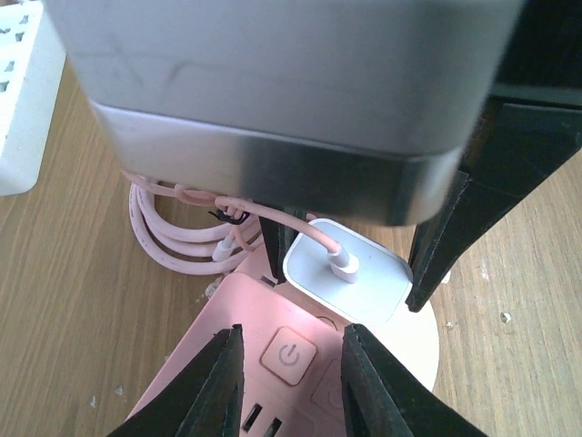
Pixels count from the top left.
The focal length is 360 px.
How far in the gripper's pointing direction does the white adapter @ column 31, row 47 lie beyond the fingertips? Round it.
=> Roughly 9 inches.
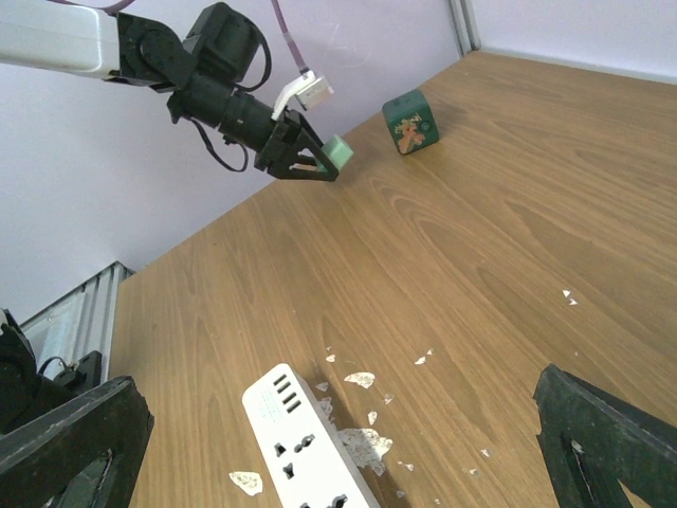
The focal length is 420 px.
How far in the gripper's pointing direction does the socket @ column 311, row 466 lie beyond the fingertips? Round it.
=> Roughly 5 inches.
